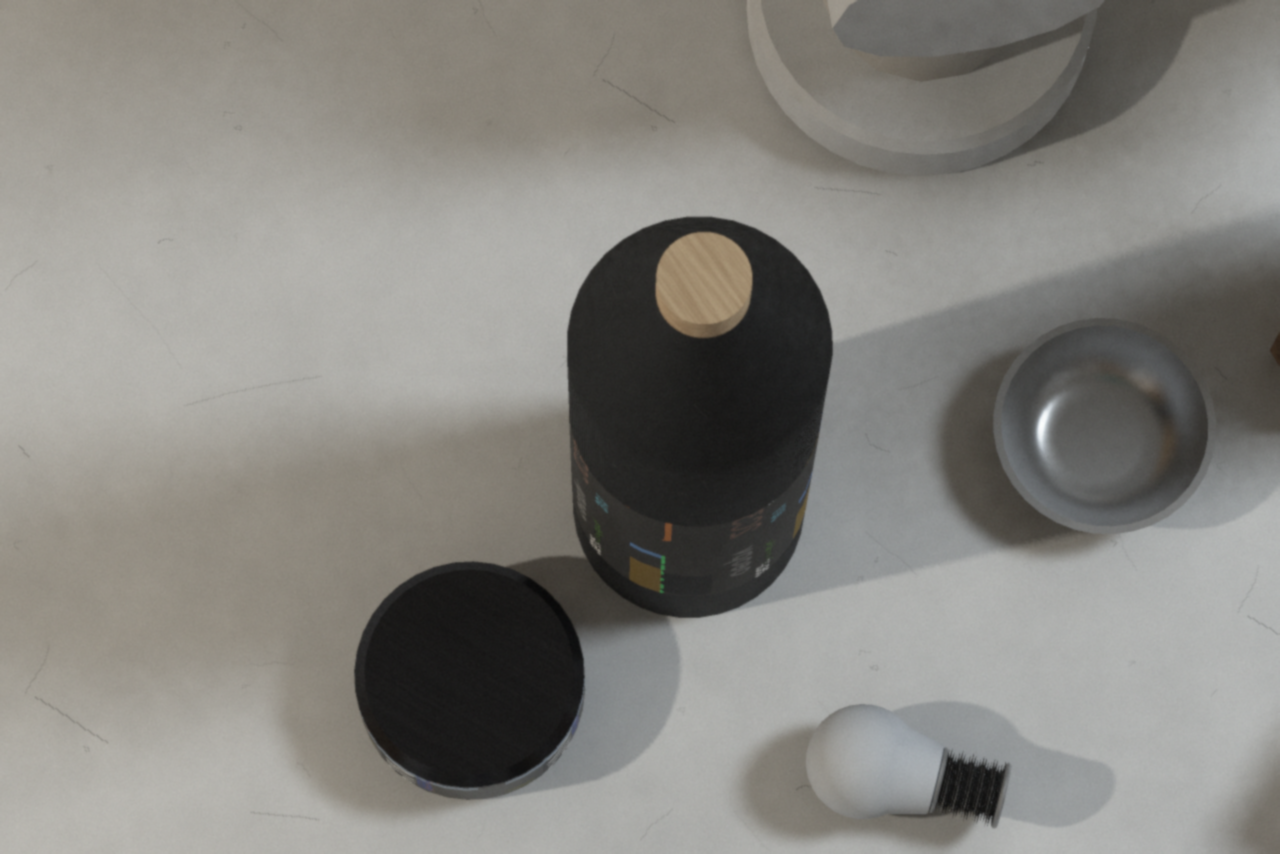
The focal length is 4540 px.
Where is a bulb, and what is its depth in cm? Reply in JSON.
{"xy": [896, 769], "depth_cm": 165.9}
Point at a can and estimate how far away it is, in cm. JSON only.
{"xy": [470, 680], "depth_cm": 166.9}
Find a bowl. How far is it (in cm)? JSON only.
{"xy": [1104, 426], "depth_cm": 172.6}
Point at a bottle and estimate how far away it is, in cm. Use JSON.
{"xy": [695, 412], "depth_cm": 146.4}
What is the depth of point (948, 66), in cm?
171.4
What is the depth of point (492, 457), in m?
1.726
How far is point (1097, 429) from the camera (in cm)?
172.6
